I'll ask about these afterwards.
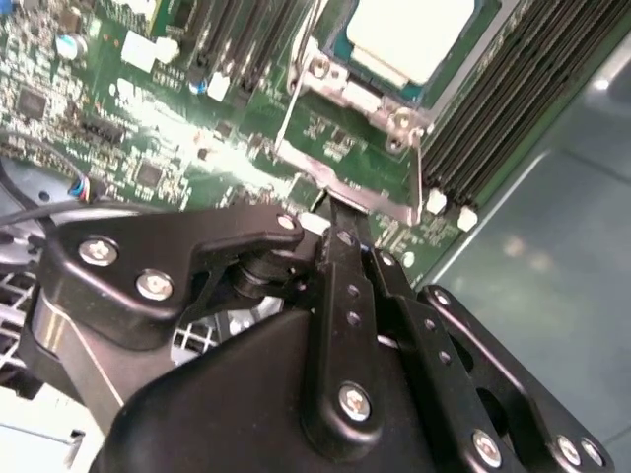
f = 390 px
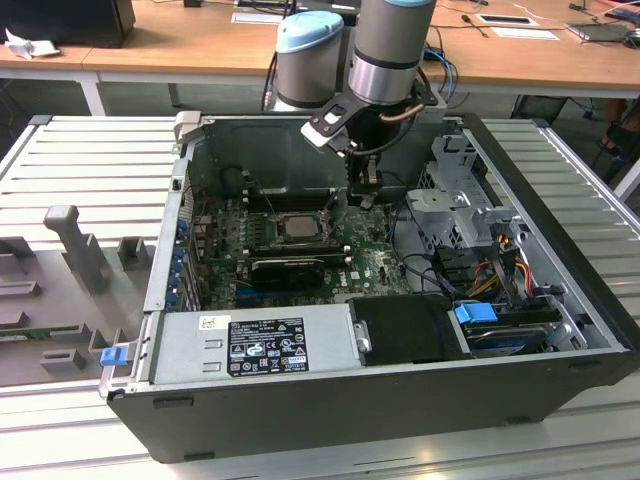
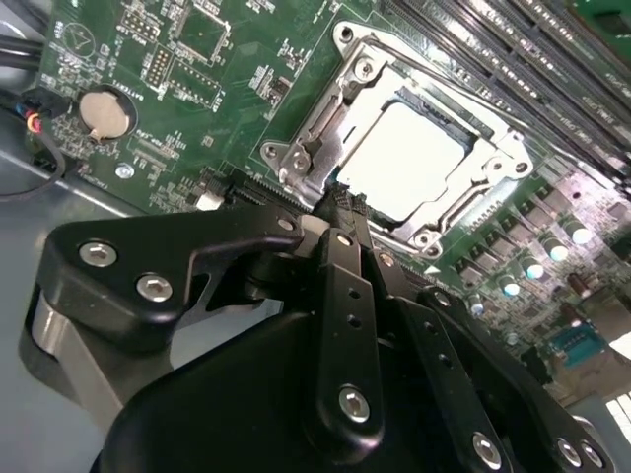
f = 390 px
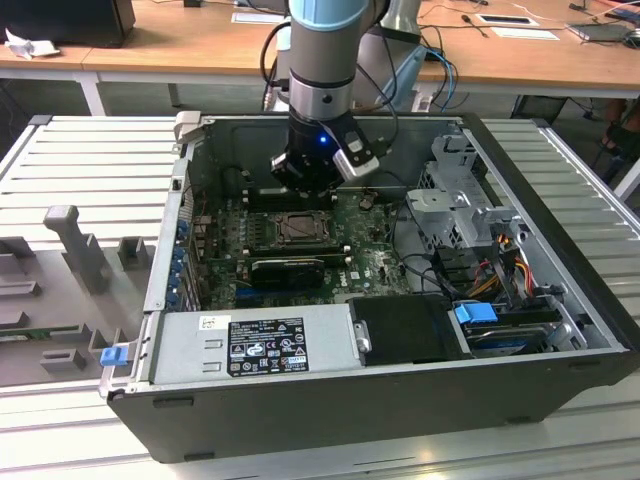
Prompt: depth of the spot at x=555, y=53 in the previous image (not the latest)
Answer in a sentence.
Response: Along the camera's viewing axis, the spot at x=555, y=53 in the previous image (not the latest) is 0.142 m out.

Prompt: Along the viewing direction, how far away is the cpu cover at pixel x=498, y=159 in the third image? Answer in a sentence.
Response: The z-distance from the camera to the cpu cover at pixel x=498, y=159 in the third image is 0.162 m.

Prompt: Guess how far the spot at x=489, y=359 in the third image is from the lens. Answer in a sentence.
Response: The spot at x=489, y=359 in the third image appears at a camera distance of 0.098 m.

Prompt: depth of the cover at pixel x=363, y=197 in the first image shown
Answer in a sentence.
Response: In camera coordinates, the cover at pixel x=363, y=197 in the first image shown has a depth of 0.161 m.

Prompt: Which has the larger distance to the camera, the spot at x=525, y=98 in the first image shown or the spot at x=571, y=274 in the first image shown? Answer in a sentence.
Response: For the spot at x=525, y=98 in the first image shown versus the spot at x=571, y=274 in the first image shown, the deeper object is the spot at x=525, y=98 in the first image shown.

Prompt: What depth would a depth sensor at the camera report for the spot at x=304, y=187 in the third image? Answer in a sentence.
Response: In camera coordinates, the spot at x=304, y=187 in the third image has a depth of 0.177 m.

